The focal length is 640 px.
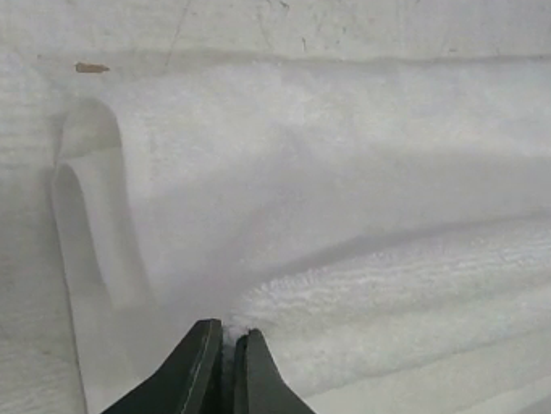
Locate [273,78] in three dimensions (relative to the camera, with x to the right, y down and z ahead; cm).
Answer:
(-0.1, -5.3, 26.9)

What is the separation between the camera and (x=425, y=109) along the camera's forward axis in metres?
0.307

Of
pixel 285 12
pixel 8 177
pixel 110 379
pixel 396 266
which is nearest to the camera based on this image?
pixel 396 266

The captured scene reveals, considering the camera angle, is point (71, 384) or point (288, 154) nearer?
point (71, 384)

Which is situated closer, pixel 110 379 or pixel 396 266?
pixel 396 266

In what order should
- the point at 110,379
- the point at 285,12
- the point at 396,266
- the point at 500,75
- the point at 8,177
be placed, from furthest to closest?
the point at 500,75
the point at 285,12
the point at 110,379
the point at 8,177
the point at 396,266

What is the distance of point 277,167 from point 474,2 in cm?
15.6

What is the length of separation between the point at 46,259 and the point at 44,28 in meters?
0.084

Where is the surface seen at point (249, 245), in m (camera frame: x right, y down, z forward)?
(-0.010, 0.015, 0.251)

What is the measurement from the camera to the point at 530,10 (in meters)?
0.364

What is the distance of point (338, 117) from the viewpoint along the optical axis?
0.281 m

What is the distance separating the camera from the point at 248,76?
263mm

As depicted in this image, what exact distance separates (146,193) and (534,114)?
0.217m

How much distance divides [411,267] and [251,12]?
140mm

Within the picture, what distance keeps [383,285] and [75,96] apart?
0.443 ft

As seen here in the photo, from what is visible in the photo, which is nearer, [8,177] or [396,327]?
[396,327]

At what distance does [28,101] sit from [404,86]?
16.9cm

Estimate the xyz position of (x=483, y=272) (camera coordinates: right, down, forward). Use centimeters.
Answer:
(6.9, 2.2, 21.3)

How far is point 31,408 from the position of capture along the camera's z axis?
0.232 metres

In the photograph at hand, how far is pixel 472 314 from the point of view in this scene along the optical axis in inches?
8.64

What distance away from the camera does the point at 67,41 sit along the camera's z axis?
0.236m

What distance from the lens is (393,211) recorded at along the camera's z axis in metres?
0.292

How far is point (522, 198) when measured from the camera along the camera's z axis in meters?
0.334
